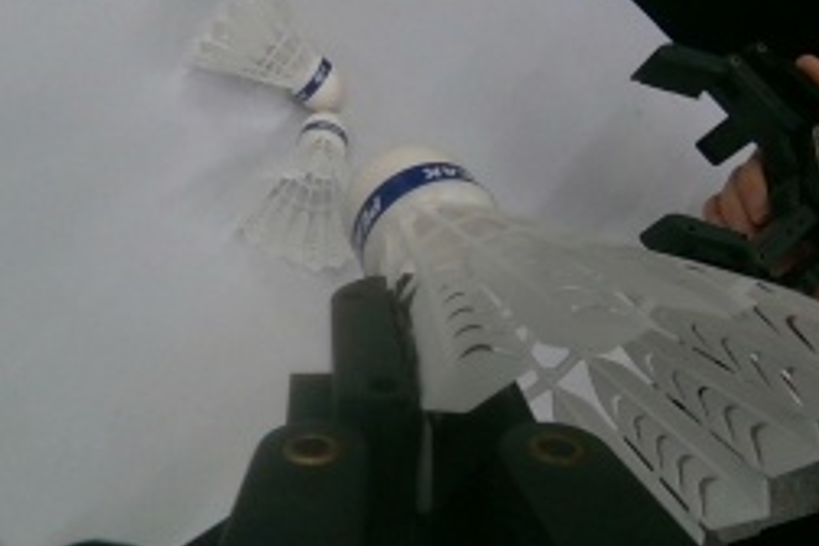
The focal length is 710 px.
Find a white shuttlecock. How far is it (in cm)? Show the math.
Position in the image: (251, 43)
Edge pixels: (223, 8), (343, 92)
Size in pixels = √((343 − 223)² + (92 − 8)²) = 146 px
Real size ≈ 7.5 cm
Depth = focal length × real size ÷ size in pixels = 710 × 7.5 ÷ 146 = 36.5 cm
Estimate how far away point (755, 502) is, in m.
0.100
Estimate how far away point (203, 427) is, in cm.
31.1
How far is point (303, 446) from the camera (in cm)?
7.4
